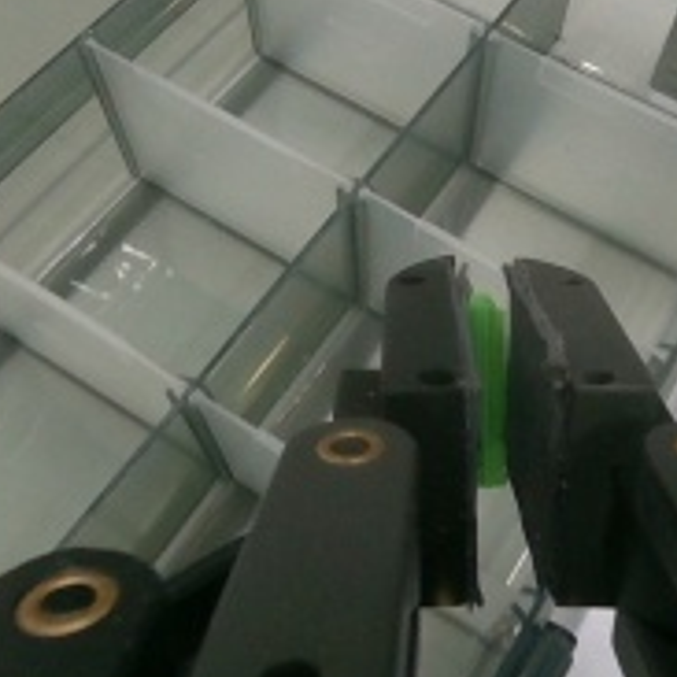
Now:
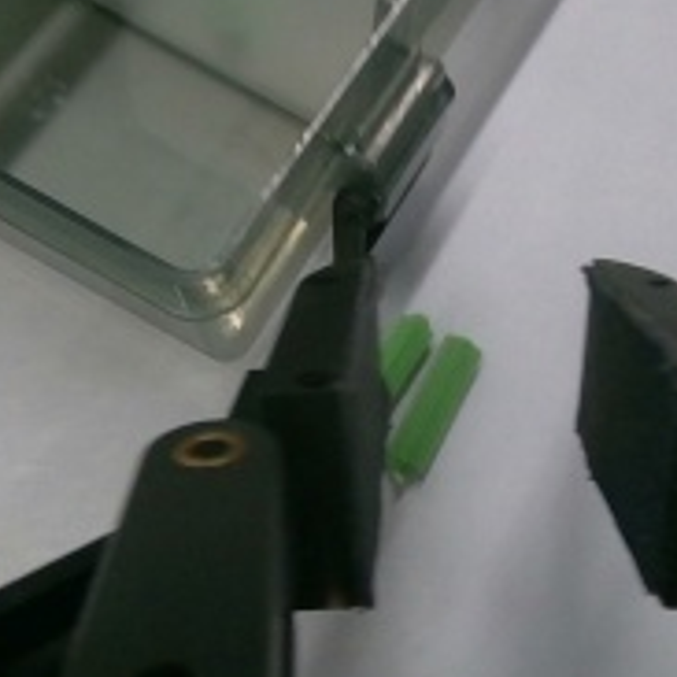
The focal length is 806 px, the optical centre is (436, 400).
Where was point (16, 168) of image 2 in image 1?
hidden
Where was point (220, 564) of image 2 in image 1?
on the gripper
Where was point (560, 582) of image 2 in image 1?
out of view
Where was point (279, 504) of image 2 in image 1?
on the gripper
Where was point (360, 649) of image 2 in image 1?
out of view
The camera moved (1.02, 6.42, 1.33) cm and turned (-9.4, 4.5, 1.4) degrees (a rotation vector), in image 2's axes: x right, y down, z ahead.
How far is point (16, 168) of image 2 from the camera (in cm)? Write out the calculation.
Same point in image 1: hidden, so can't triangulate
Estimated depth ≈ 13.8 cm
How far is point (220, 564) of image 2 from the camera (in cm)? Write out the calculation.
Same point in image 1: it moves with the camera, so can't triangulate
Estimated depth ≈ 6.3 cm
